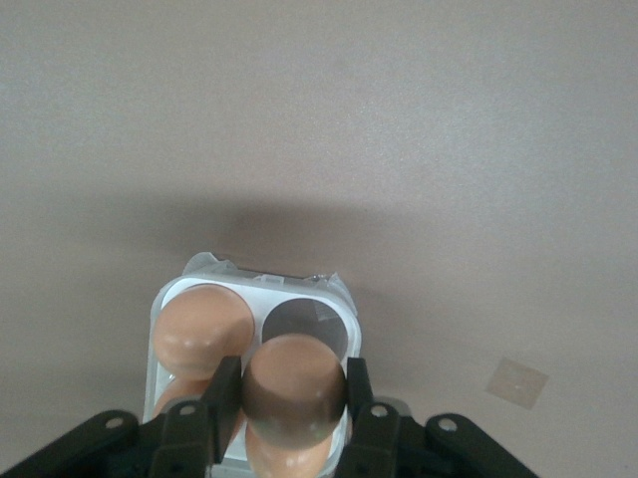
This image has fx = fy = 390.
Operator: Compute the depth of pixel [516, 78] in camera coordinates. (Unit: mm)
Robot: about 195 millimeters
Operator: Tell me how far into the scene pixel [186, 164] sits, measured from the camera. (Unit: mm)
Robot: about 209 millimeters
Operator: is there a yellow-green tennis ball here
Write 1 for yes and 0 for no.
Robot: 0
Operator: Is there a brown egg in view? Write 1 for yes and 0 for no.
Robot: 1
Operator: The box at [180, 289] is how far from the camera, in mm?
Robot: about 183 millimeters
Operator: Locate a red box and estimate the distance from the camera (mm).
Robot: I don't see any red box in this image.
